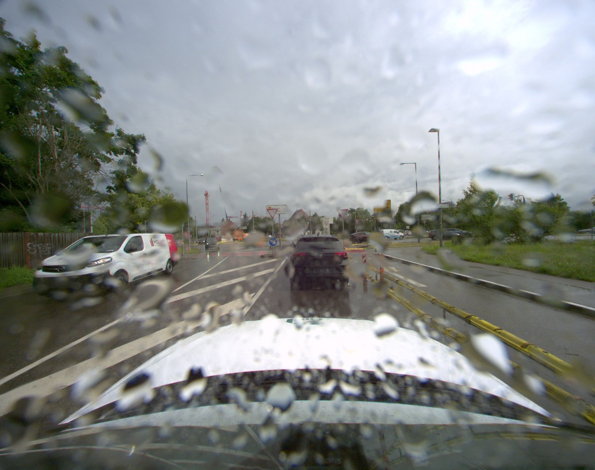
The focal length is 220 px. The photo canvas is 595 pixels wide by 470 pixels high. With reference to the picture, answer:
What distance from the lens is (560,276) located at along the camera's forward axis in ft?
20.9

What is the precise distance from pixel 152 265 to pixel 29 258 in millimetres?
5874

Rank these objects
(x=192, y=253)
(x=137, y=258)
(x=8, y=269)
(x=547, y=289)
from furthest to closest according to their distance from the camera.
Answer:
(x=192, y=253) > (x=8, y=269) > (x=137, y=258) > (x=547, y=289)

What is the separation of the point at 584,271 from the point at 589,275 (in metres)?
0.21

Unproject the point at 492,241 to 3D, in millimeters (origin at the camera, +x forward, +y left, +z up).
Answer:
(17464, -14978, -614)

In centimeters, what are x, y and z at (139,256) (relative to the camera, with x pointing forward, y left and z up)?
(795, 578, -81)

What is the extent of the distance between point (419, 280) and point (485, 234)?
49.9 feet

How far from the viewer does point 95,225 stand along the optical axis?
12.9 meters

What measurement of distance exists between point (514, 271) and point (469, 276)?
5.62 ft

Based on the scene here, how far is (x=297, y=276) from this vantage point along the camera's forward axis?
20.2 ft

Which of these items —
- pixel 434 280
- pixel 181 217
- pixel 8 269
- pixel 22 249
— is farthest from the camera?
pixel 181 217

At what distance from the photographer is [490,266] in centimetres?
840

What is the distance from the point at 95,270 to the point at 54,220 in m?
8.20

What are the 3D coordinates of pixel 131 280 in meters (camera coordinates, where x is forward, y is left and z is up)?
(7.46, 5.71, -1.56)

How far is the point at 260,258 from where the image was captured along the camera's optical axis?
1527 cm

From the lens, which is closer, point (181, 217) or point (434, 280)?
point (434, 280)

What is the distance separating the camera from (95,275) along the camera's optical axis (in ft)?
22.0

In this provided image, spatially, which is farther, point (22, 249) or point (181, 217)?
point (181, 217)

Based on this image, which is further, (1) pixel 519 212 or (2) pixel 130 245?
(1) pixel 519 212

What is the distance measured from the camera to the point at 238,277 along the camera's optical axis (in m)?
8.20

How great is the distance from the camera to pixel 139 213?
32251 mm

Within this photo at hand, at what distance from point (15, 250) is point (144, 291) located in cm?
614

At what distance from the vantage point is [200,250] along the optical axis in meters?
29.1
